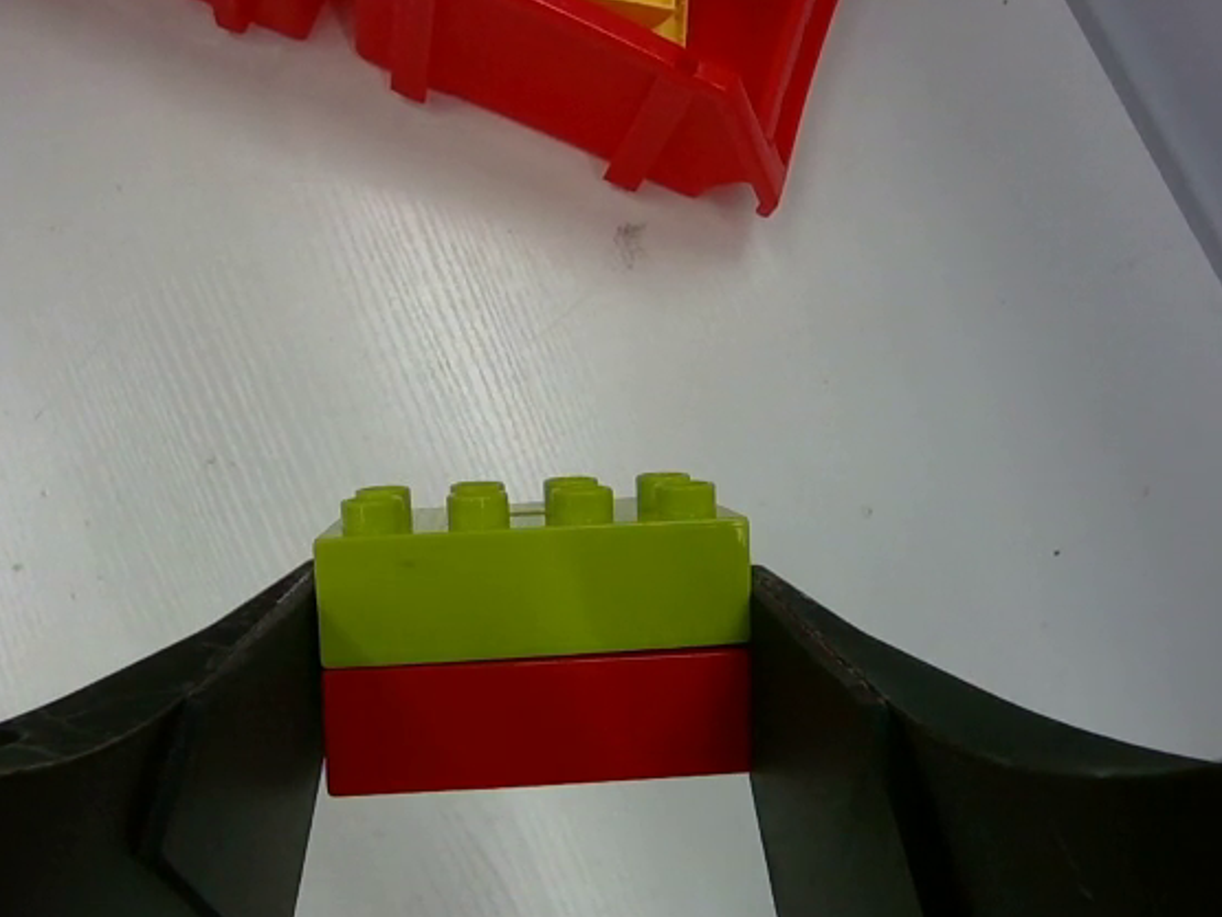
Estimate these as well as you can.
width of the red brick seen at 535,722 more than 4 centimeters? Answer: Nope.
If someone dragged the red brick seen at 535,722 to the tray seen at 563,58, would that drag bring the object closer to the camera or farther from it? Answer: Farther.
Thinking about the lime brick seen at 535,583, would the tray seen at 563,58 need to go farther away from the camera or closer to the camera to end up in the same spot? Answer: Closer.
